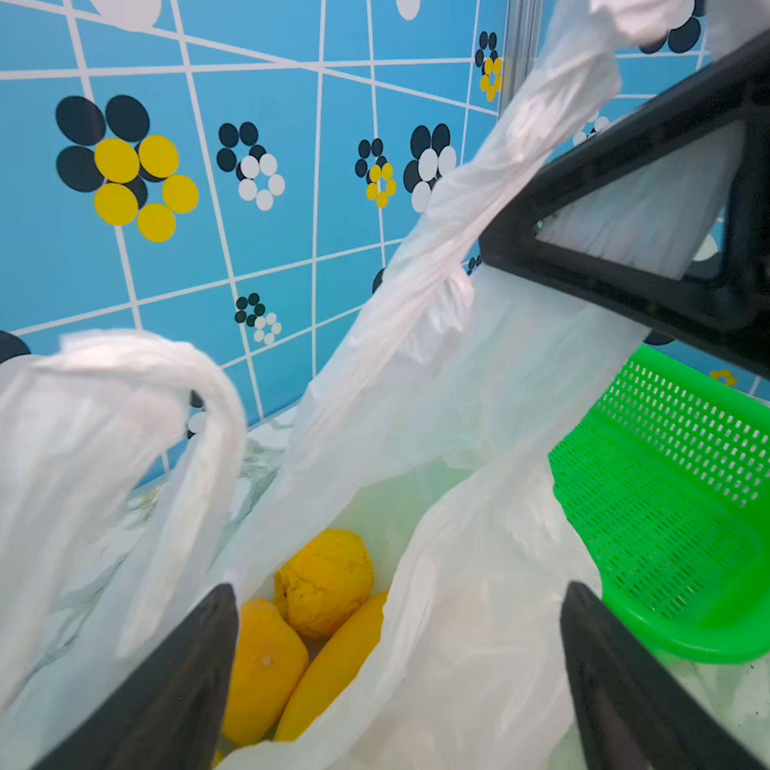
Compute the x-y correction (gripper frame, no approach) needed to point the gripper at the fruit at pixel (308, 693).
44 mm left and 159 mm down
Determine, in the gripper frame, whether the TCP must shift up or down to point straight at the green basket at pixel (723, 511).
down
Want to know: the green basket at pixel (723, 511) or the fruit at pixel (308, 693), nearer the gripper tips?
the fruit
